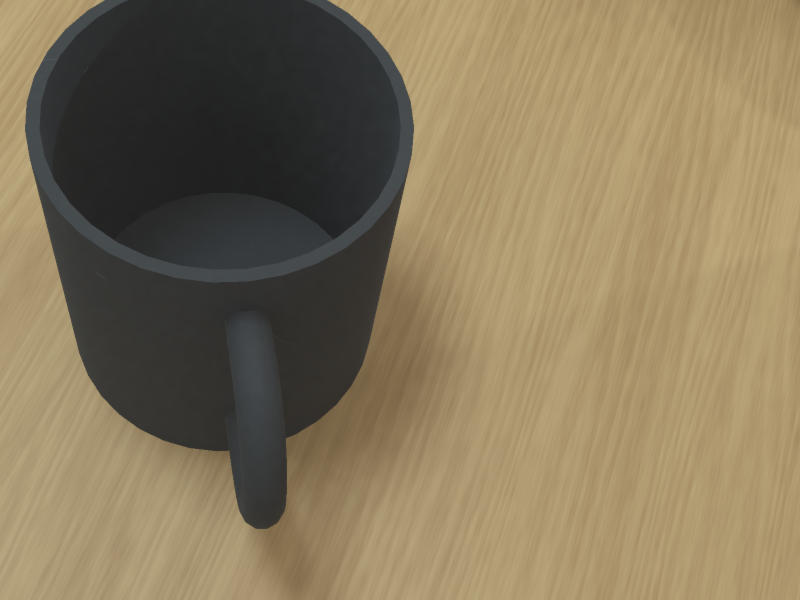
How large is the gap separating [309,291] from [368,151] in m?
0.060

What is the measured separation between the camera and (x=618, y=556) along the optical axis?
0.321m

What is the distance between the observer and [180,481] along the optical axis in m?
0.315

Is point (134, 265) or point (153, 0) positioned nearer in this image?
point (134, 265)

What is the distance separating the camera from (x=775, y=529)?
0.330m

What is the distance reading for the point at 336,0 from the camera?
0.403m

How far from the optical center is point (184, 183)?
34.7 cm

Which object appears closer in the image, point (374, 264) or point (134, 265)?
point (134, 265)

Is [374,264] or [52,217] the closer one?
[52,217]

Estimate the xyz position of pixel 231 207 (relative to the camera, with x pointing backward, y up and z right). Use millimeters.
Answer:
(-354, 28, -50)

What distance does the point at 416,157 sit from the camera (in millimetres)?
376

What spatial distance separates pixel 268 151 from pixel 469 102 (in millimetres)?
84

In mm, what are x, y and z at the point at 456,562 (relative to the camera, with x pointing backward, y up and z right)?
(-314, -70, 15)

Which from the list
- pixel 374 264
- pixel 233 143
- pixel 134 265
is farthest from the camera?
pixel 233 143

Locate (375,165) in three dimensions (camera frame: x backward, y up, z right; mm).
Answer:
(-299, 34, -6)

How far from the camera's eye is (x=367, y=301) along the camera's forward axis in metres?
0.290

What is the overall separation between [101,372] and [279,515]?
0.072m

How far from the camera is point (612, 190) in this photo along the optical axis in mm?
379

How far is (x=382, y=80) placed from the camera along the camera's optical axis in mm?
275

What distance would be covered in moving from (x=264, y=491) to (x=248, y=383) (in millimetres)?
25

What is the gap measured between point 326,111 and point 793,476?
0.168 m

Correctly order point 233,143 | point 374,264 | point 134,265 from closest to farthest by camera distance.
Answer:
point 134,265
point 374,264
point 233,143

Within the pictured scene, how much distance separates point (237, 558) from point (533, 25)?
210mm
